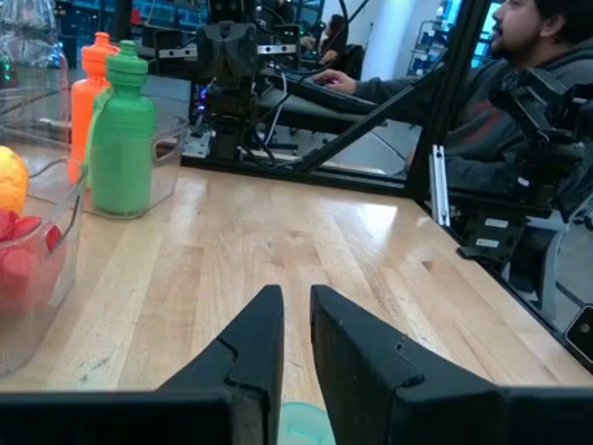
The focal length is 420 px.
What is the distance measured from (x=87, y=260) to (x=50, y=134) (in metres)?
0.205

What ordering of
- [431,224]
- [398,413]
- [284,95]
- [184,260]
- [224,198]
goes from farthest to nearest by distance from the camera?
[284,95], [431,224], [224,198], [184,260], [398,413]

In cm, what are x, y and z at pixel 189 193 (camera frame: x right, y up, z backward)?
(-16.2, 4.4, -61.9)

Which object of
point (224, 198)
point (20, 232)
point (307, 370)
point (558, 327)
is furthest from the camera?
point (224, 198)

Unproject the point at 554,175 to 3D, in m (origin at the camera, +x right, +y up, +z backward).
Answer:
(0.465, 0.086, -0.808)

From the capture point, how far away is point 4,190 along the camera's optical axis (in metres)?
0.297

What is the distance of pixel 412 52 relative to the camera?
502.8 centimetres

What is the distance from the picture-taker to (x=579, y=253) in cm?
327.2

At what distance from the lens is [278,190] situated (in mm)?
708

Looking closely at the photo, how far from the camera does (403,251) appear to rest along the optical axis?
590 millimetres

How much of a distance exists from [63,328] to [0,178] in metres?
0.125

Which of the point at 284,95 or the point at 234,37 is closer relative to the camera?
the point at 234,37

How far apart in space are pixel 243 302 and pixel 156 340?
97mm

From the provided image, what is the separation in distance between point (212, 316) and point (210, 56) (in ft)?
1.012

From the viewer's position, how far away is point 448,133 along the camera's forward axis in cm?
77.0

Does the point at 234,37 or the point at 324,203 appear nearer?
the point at 234,37

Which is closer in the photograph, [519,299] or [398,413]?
[398,413]

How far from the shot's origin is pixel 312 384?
0.326m

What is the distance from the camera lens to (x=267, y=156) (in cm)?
78.8

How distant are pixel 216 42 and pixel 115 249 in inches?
10.31

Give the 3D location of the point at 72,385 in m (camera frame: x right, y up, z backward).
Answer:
(-0.153, -0.111, -0.271)

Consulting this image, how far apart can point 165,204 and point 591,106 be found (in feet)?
1.861

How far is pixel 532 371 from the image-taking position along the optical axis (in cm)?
40.3
